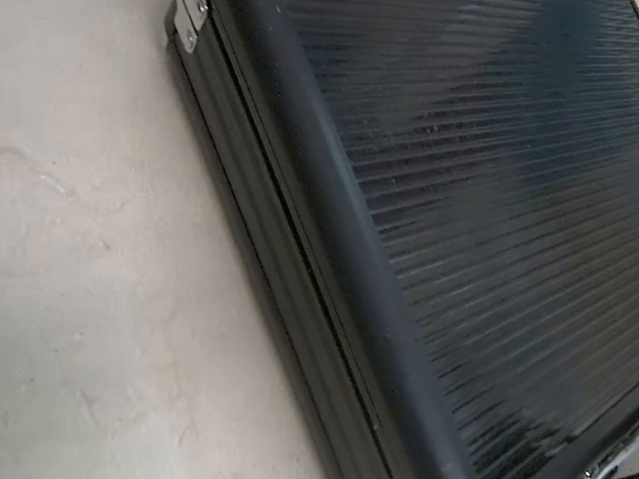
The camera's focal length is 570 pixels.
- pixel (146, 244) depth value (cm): 20.7
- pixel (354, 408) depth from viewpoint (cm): 17.9
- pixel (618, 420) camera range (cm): 20.8
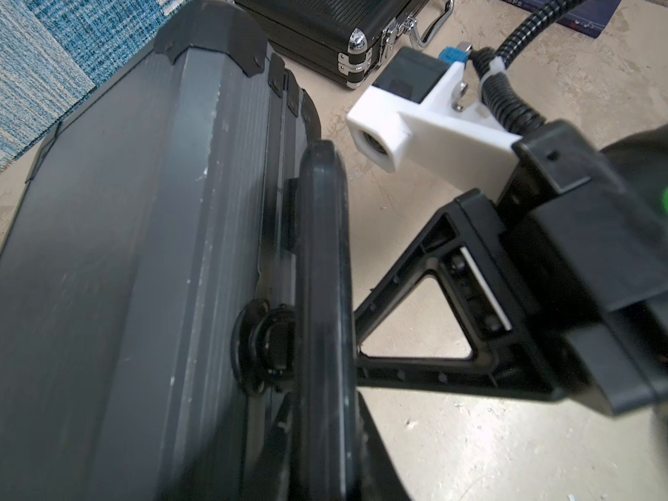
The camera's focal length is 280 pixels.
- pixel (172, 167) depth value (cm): 9.5
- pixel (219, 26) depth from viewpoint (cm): 11.2
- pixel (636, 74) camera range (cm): 34.8
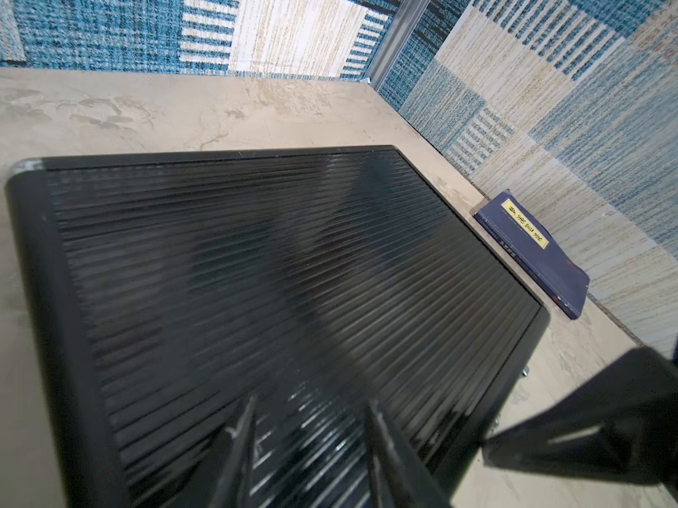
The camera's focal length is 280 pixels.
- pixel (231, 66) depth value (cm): 36.7
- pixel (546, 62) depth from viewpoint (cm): 47.0
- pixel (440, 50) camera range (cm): 54.8
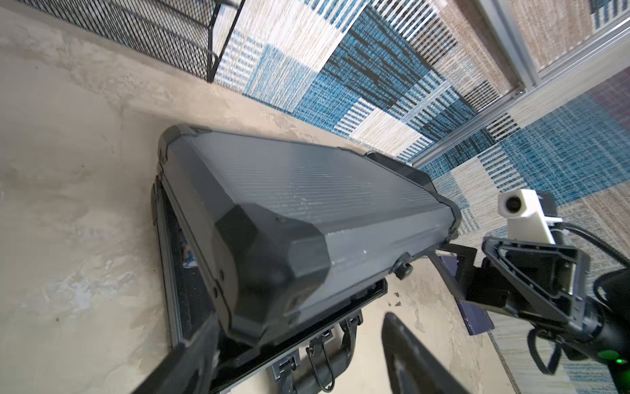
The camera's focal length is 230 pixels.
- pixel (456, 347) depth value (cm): 52.7
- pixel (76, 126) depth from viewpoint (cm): 24.8
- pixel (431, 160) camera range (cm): 87.7
